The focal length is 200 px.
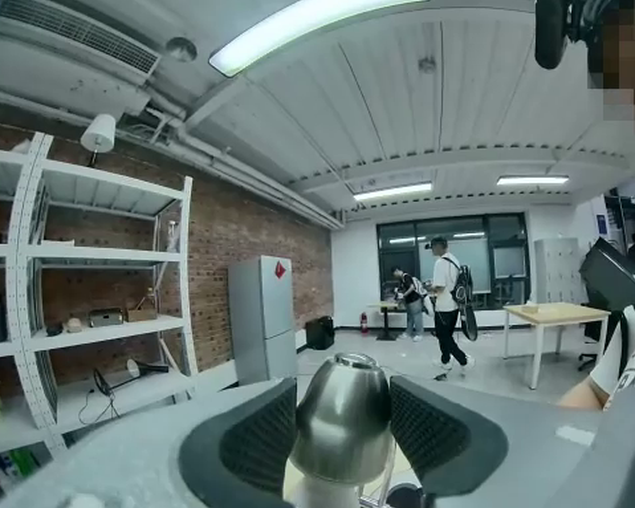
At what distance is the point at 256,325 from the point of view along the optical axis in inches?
74.14

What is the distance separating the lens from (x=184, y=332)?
1100 mm

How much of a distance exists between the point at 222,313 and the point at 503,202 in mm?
5464

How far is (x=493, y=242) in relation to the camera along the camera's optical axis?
3.51 metres

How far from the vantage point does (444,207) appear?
3.84 m

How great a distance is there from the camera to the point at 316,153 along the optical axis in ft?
8.34

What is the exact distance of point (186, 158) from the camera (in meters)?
1.69

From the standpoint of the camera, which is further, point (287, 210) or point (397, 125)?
point (287, 210)

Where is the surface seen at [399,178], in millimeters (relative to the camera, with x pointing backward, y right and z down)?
(-3142, 1348, -1306)

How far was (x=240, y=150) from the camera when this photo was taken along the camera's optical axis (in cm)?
235.2

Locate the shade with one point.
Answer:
(342, 411)

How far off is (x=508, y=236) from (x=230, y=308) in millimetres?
5496

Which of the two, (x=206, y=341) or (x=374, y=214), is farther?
(x=374, y=214)

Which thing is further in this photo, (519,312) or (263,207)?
(263,207)

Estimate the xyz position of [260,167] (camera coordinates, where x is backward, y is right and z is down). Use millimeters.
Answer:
(-2810, -826, -1252)

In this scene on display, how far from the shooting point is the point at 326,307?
441.8 cm

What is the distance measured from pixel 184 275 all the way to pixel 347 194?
3.30m

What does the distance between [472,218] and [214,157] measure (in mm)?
4964
